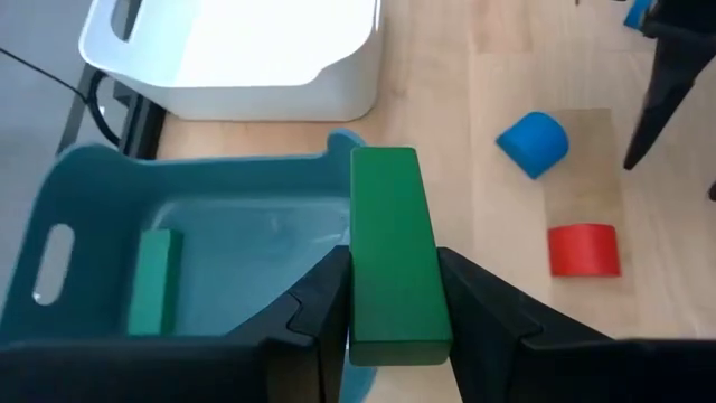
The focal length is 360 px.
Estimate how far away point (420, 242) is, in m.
0.101
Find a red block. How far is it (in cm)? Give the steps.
Pixel: (583, 242)
Edge pixels: (584, 224), (584, 275)
Size in pixels = 275 - 224 = 51 px
Physical size ≈ 3.0 cm
Distance from the camera = focal length * physical size / size in pixels = 360 * 3.0 / 51 = 21.2 cm
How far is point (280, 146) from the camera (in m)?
0.284
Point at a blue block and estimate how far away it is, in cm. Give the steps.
Pixel: (533, 141)
Edge pixels: (516, 162), (556, 122)
Size in pixels = sqrt((556 - 516)^2 + (162 - 122)^2) = 57 px
Physical size ≈ 3.5 cm
Distance from the camera = focal length * physical size / size in pixels = 360 * 3.5 / 57 = 22.1 cm
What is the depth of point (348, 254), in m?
0.100
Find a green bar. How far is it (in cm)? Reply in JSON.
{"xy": [401, 331], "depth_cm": 8.3}
